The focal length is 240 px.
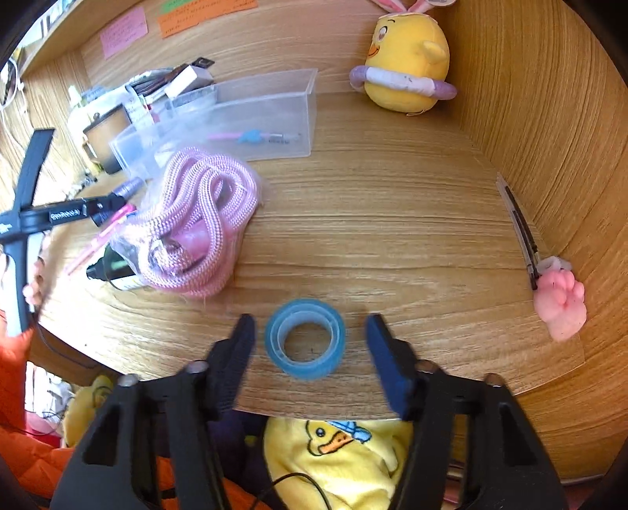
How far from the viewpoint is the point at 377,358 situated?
9.6 centimetres

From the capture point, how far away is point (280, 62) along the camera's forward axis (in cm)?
34.6

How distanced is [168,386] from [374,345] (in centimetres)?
8.5

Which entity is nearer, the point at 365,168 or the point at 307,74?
the point at 365,168

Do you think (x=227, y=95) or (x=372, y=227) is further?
(x=227, y=95)

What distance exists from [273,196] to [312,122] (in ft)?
0.364

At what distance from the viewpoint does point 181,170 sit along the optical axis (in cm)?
14.5

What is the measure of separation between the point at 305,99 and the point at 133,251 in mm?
184

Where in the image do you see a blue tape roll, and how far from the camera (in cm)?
[305,338], 12.8 cm

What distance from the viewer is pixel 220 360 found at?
0.256 ft

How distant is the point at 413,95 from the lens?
244mm

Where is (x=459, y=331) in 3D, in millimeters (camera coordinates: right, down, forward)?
(86, 41, 117)

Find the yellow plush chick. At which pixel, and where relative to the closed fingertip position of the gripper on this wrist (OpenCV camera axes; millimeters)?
(404, 63), offset (121, -289, 87)

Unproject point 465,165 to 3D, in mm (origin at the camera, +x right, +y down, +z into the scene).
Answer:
(173, -106, 214)

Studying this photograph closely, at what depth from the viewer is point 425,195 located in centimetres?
18.8

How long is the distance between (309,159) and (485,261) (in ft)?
0.623

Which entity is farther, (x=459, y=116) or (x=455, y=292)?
(x=459, y=116)

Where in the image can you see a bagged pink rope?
[196,224]

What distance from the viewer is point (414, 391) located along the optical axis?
0.065 m

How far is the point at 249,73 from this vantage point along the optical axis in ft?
1.183
